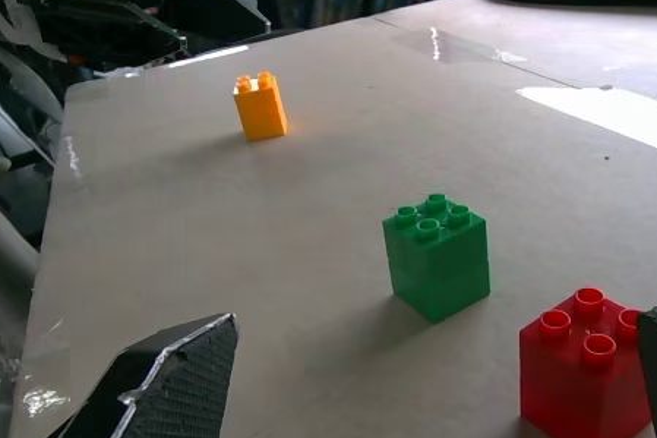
Ignore everything else; how wide is the green cube at (435, 239)? ~0.039 meters.
Tell me the distance from the camera to the green cube at (435, 239). ~0.217 meters.
Kindly provide the distance between the red cube at (584, 397) and the green cube at (435, 239). ~0.084 meters.
